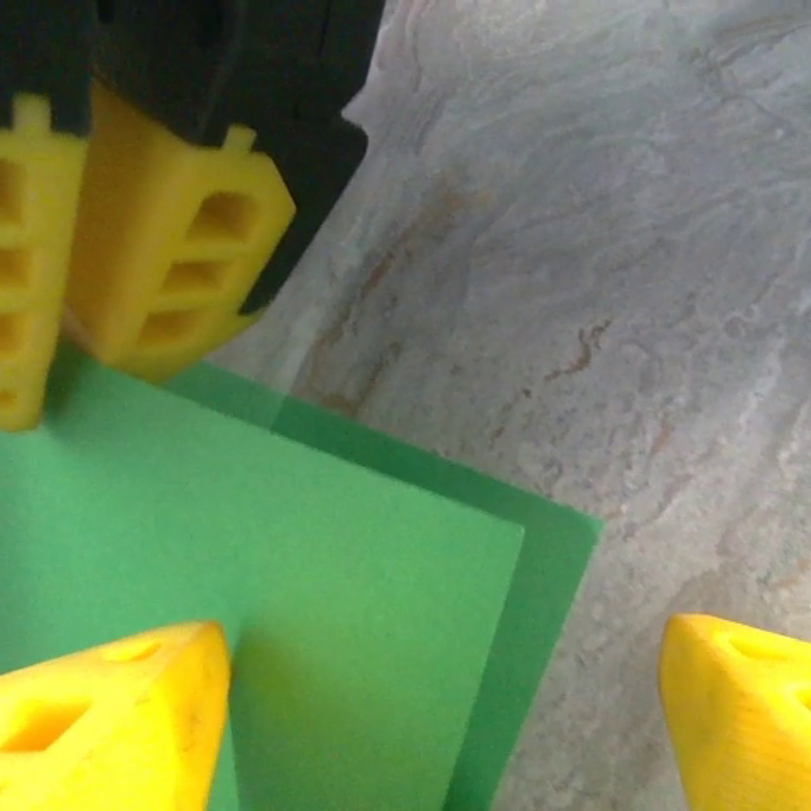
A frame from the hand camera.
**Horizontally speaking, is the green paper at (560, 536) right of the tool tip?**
Yes

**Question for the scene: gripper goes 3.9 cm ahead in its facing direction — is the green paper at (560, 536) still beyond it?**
No

